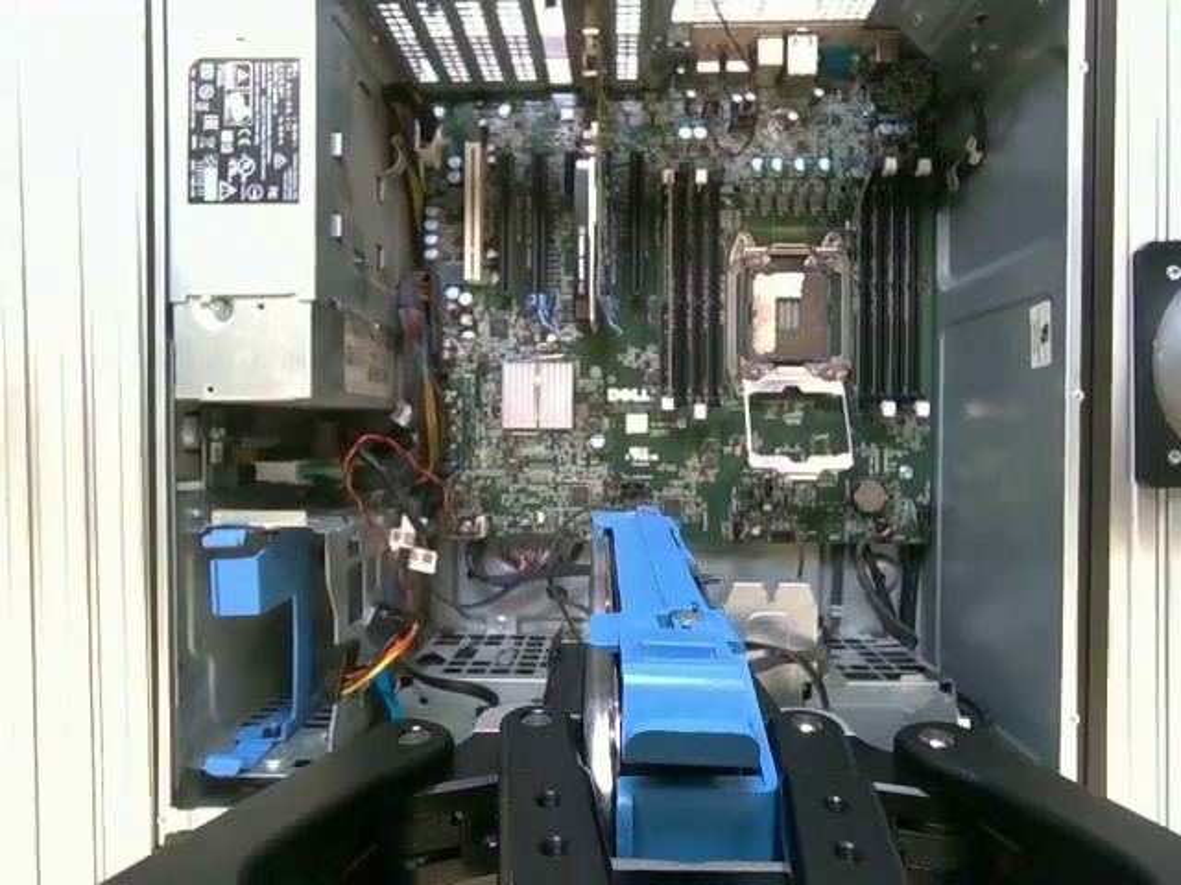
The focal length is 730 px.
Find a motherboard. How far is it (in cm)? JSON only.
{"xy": [687, 321], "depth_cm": 46.3}
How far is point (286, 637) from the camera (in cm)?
43.2
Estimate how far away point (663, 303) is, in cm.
46.4
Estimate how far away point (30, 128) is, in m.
0.49
